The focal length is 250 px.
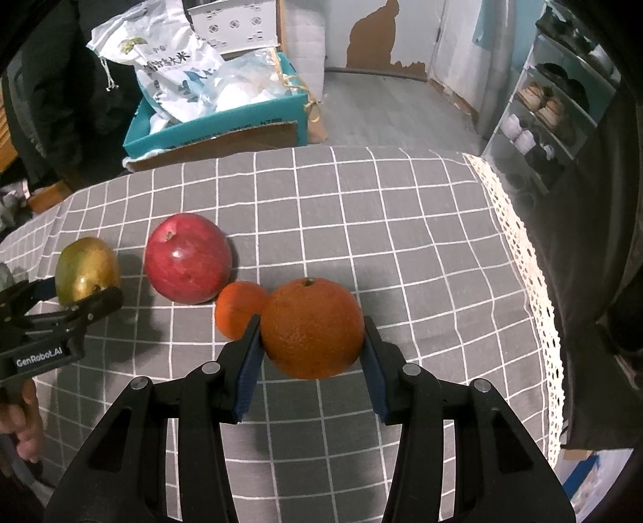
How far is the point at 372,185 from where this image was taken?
0.757 ft

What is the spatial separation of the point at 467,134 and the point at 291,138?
105.0cm

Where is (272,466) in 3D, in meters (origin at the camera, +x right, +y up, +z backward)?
(-0.028, -0.150, -0.133)

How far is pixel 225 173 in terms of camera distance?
0.231m

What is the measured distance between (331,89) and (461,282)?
1.255 metres

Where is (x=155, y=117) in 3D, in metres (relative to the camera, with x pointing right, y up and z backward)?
(-0.344, 0.317, -0.402)

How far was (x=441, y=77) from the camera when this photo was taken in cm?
111.2

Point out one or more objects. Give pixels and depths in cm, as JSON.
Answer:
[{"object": "red apple", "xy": [187, 258], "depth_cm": 15.1}, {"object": "small tangerine", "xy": [238, 308], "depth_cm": 15.5}, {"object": "big orange", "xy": [312, 328], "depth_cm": 8.8}]

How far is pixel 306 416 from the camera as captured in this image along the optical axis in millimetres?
156

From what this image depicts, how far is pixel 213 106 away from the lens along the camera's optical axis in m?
0.367

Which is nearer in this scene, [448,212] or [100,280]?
[100,280]

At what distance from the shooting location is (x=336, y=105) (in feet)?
3.204

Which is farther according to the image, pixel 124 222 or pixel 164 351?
pixel 124 222

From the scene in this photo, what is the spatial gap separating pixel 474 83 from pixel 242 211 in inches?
61.83

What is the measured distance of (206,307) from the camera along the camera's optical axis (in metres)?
0.196

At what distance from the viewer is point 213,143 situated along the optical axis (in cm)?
38.3

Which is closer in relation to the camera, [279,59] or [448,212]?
[448,212]

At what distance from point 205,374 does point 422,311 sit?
0.571ft
